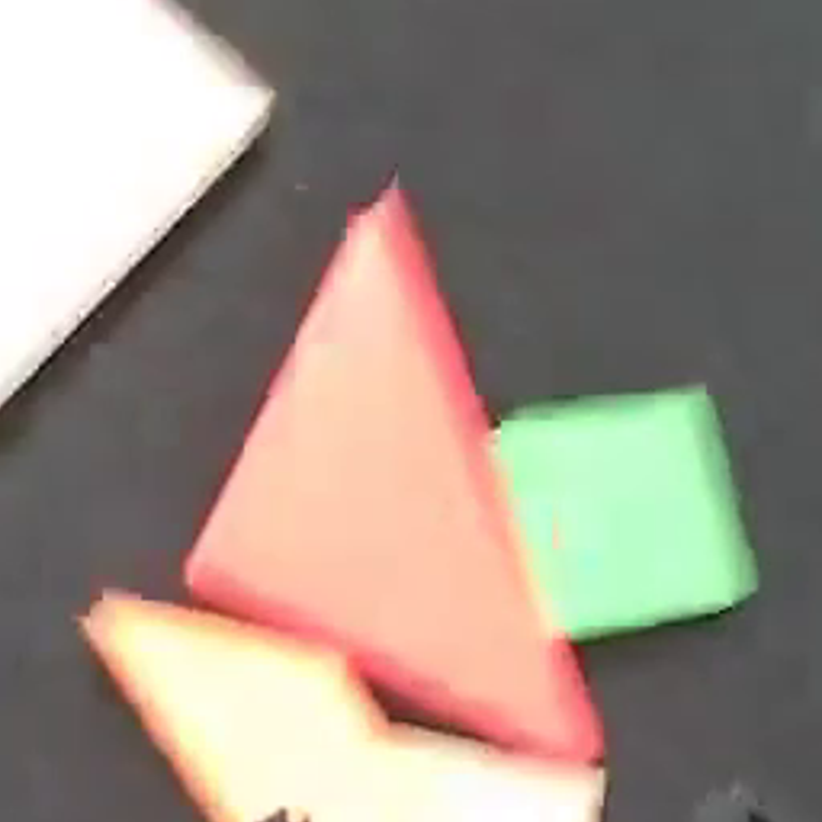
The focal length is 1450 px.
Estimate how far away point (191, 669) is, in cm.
20.6
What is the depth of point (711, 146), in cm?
24.7
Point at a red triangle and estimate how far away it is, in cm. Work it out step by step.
Position in the image: (361, 531)
Edge pixels: (191, 584), (493, 473)
Size in the image = √((493 - 191)² + (584 - 473)²) = 322 px
Real size ≈ 4.9 cm
Depth = focal length · real size / size in the image = 1450 · 4.9 / 322 = 22.1 cm
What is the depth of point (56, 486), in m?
0.21
